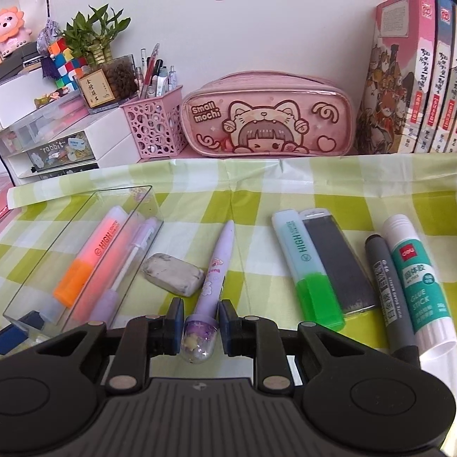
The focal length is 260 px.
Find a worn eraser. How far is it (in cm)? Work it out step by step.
Location: (171, 272)
Opposite edges: (165, 290), (179, 259)
Span in the image = sqrt((179 - 165)^2 + (290 - 259)^2) = 34 px
Actual span: about 2.7 cm
Depth = focal length * actual span / span in the image = 260 * 2.7 / 34 = 20.6 cm
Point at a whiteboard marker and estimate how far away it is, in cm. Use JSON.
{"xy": [390, 288], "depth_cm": 13.6}
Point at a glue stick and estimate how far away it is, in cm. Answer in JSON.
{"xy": [415, 277], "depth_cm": 12.7}
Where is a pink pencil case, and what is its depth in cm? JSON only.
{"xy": [267, 116], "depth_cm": 28.0}
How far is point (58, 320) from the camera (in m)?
0.194
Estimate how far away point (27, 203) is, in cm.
35.5
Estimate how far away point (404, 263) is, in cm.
14.0
